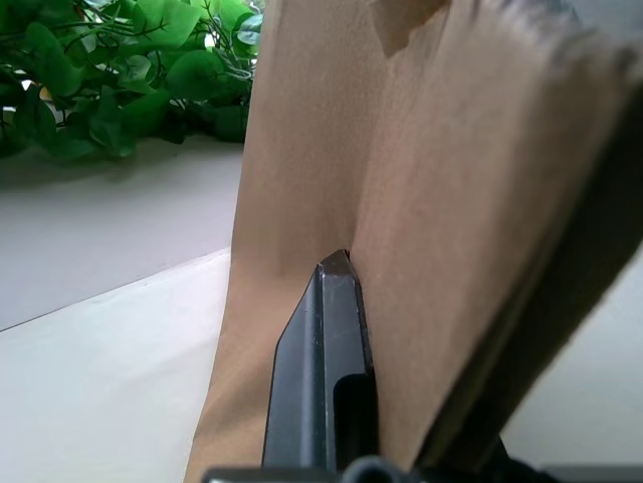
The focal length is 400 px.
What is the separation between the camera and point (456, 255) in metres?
0.060

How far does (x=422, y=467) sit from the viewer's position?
61 mm

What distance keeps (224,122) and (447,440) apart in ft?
1.125

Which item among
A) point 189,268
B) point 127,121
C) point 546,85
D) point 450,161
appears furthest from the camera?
point 127,121

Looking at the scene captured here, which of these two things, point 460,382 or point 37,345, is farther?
point 37,345

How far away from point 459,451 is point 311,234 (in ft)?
0.236

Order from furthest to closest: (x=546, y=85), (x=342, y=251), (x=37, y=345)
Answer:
(x=37, y=345) → (x=342, y=251) → (x=546, y=85)

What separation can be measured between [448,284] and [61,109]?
330 millimetres

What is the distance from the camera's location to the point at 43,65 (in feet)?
0.851

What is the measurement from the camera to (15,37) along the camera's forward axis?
25.9 cm

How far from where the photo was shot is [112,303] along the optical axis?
0.599ft

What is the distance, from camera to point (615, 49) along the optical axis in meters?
0.035

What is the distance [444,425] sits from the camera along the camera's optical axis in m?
0.065

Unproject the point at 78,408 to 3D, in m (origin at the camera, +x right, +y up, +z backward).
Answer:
(-0.086, -0.056, -0.138)

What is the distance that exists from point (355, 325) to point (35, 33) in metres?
0.308

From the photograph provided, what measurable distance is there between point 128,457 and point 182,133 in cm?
29.3

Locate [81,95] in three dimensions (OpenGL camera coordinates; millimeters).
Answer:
(-181, 115, -294)

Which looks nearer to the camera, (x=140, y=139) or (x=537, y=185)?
(x=537, y=185)

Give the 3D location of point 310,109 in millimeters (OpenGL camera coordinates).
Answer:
(-4, 39, -113)

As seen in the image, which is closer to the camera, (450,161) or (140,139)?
(450,161)

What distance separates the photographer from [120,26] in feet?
1.001

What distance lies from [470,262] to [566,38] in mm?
29

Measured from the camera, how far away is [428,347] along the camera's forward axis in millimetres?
66
